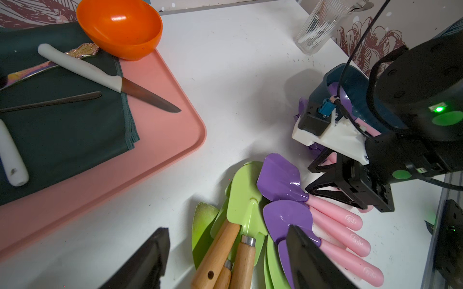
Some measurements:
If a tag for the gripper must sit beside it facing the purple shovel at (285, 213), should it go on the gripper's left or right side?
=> right
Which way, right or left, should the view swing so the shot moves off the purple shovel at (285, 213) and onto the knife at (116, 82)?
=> left
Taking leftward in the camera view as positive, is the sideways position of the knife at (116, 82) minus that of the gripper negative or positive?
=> positive
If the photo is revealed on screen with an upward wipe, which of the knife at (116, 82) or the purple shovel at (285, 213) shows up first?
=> the purple shovel
